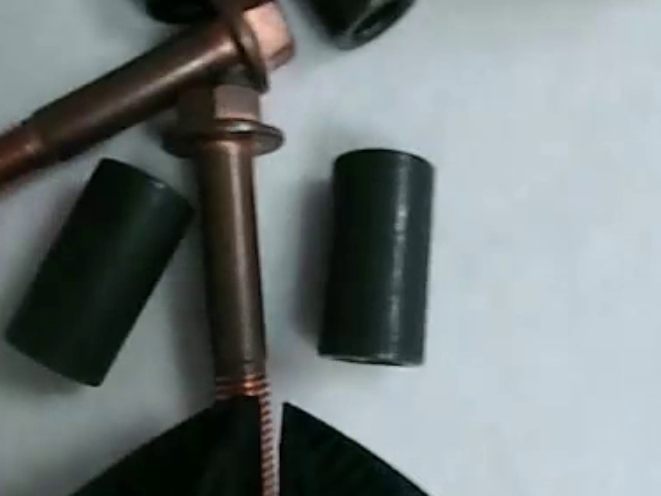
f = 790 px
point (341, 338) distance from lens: 12.3 cm.
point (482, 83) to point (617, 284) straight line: 4.3 cm.
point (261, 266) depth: 13.6 cm.
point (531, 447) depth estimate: 13.6 cm.
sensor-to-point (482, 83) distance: 14.6 cm.
